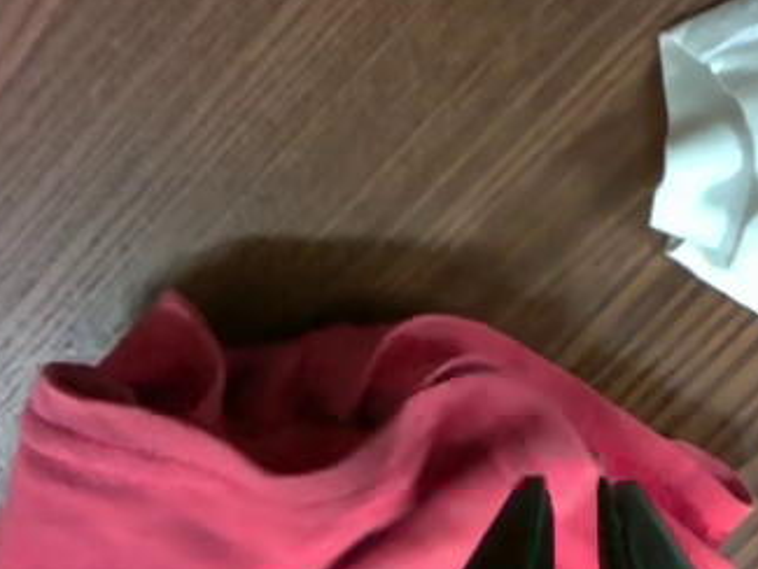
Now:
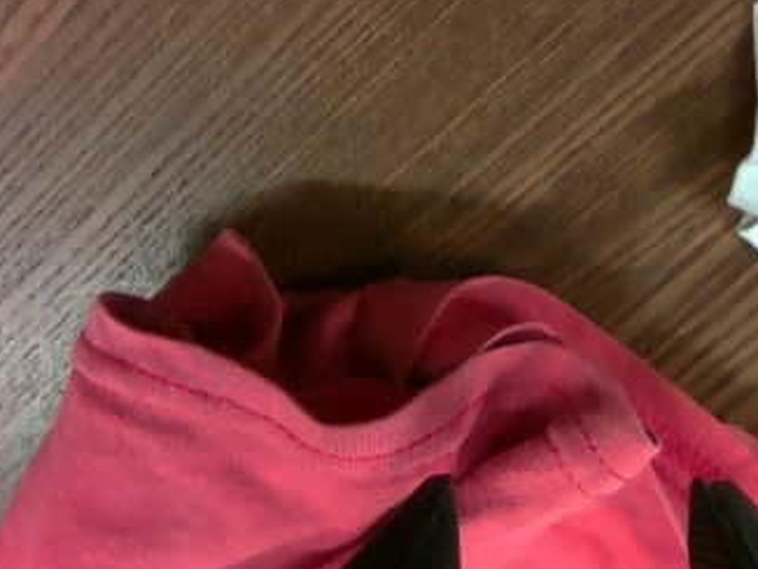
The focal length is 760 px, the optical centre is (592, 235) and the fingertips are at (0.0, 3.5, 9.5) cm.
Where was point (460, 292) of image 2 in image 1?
[399, 333]
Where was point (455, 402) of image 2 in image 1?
[401, 440]
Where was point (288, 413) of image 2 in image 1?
[234, 468]
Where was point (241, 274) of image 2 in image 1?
[182, 334]
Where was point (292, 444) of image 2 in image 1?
[242, 496]
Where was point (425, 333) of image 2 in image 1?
[367, 375]
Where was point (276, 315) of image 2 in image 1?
[218, 372]
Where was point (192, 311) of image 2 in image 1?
[137, 373]
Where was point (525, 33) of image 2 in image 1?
[444, 80]
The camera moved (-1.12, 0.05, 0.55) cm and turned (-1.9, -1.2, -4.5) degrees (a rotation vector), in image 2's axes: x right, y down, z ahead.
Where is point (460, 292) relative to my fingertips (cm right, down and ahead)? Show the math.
Match in image 1: (399, 333)
Lens distortion: small
Without the rotation = (399, 333) rotated by (1.9, 1.2, 4.5) degrees = (410, 292)
Shift in x = 410 − 460 = -50 px
Pixels from centre = 410 − 592 = -182 px
Depth = (focal length × move right − pixels from centre × move ahead) / shift = (760 × (-1.12) − (-182) × 0.55) / (-50) = (-851.2 − (-100.1)) / (-50) = -751.1 / (-50) = 15.0 cm
Right of the camera = (x − centre x) × depth / focal length = (460 − 592) × 15.0 / 760 = -2.6 cm
Down from the camera = (y − centre y) × depth / focal length = (292 − 235) × 15.0 / 760 = 1.1 cm
Offset = (right, down, depth) − fingertips = (-2.6, 1.1, 15.0) − (0.0, 3.5, 9.5) = (-2.6, -2.4, 5.5) cm
If I closed now, would that point be between the fingertips? no
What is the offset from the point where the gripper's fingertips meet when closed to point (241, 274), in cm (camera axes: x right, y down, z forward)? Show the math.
Match in image 1: (182, 334)
Lens distortion: small
Without the rotation = (182, 334) rotated by (1.9, 1.2, 4.5) degrees = (198, 276)
Shift in x = 198 − 241 = -43 px
Pixels from centre = 198 − 592 = -394 px
Depth = (focal length × move right − pixels from centre × move ahead) / shift = (760 × (-1.12) − (-394) × 0.55) / (-43) = (-851.2 − (-216.7)) / (-43) = -634.5 / (-43) = 14.8 cm
Right of the camera = (x − centre x) × depth / focal length = (241 − 592) × 14.8 / 760 = -6.8 cm
Down from the camera = (y − centre y) × depth / focal length = (274 − 235) × 14.8 / 760 = 0.8 cm
Offset = (right, down, depth) − fingertips = (-6.8, 0.8, 14.8) − (0.0, 3.5, 9.5) = (-6.8, -2.7, 5.3) cm
If I closed now, would that point be between the fingertips? no
